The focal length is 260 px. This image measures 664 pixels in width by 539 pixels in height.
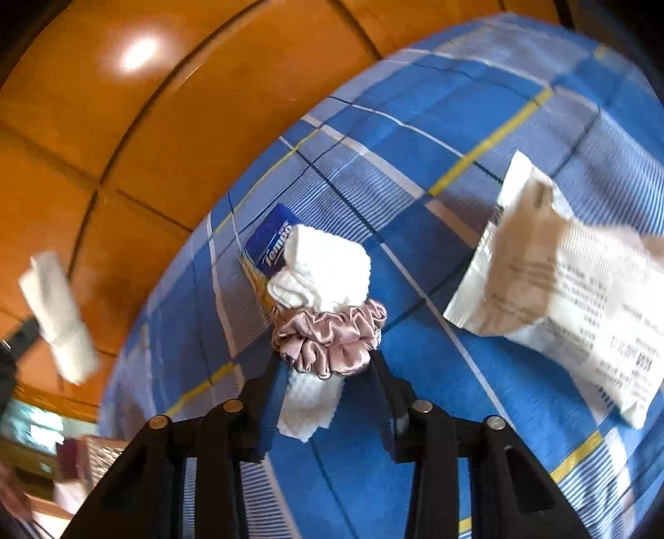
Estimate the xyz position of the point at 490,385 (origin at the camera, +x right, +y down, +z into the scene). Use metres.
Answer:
(0.069, 0.041, 0.086)

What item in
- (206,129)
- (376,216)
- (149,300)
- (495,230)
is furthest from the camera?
(149,300)

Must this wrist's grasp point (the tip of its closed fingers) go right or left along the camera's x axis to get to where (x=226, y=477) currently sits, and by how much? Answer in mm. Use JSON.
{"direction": "left", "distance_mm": 26}

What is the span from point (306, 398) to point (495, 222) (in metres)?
0.116

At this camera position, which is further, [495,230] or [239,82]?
[239,82]

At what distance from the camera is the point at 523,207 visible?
7.8 centimetres

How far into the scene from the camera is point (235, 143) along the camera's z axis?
0.916 ft

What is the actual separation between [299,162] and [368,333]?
18.6 cm

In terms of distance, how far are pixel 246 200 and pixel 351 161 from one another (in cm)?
12.6

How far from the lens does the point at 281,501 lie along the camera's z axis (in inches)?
4.59

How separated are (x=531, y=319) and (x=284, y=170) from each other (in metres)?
0.236

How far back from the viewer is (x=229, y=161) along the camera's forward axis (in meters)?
0.294

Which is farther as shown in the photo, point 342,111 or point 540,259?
point 342,111

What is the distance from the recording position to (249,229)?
0.226 meters

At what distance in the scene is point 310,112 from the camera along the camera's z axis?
25.6cm

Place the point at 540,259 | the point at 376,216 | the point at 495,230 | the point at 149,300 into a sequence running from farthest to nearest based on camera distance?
the point at 149,300 → the point at 376,216 → the point at 495,230 → the point at 540,259

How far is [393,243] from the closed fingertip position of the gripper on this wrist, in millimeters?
73

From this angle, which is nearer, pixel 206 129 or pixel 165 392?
pixel 165 392

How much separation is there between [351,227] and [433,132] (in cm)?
9.6

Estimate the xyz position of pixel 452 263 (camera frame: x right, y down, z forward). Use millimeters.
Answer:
(63, -13, 116)

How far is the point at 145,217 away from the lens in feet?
0.951

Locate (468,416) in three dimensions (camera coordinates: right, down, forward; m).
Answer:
(0.061, 0.054, 0.087)

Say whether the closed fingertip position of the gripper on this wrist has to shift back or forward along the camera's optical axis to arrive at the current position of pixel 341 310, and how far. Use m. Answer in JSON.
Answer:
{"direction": "back", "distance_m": 0.020}

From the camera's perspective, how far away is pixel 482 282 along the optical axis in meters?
0.091

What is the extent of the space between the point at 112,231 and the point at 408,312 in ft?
1.316

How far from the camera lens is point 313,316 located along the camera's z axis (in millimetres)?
106

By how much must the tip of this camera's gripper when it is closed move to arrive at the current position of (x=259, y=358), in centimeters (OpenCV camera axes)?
(-4.7, 1.1, 3.7)
